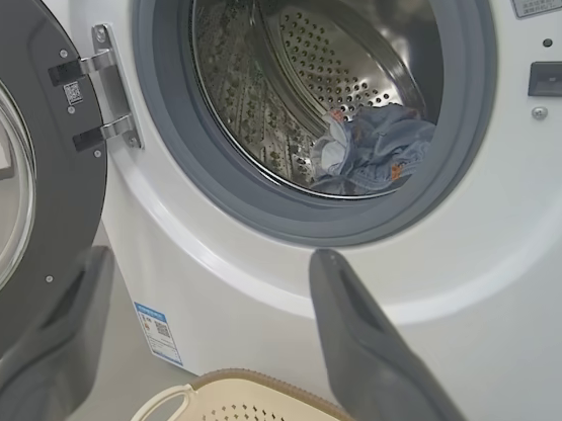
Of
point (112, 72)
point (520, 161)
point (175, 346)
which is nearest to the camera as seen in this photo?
point (520, 161)

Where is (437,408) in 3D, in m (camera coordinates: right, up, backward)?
(0.021, -0.027, -0.072)

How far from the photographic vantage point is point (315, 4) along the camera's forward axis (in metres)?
0.76

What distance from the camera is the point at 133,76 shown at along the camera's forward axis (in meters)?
0.51

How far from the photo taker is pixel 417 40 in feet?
2.28

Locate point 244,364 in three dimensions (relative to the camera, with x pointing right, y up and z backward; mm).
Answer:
(-48, -199, -635)

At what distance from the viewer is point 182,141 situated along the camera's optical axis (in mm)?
524

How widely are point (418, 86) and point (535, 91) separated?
394 millimetres

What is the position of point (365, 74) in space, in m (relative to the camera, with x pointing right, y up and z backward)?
(0.118, 0.199, -0.761)

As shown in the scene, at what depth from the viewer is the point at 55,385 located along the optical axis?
0.236ft

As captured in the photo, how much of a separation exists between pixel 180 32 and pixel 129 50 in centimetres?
5.8

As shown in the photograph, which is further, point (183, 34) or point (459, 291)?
point (183, 34)

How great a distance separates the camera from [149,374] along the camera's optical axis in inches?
30.17

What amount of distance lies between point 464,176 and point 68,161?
0.37m

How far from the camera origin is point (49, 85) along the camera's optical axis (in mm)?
464

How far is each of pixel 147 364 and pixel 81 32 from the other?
1.725 feet

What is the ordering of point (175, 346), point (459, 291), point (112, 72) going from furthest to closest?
point (175, 346) → point (112, 72) → point (459, 291)

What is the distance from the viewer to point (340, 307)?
91 millimetres

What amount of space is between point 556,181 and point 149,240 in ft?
1.40

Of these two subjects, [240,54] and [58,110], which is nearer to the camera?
[58,110]

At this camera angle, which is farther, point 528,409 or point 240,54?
point 240,54

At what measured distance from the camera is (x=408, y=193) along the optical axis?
1.376 ft

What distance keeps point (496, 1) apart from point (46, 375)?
341mm
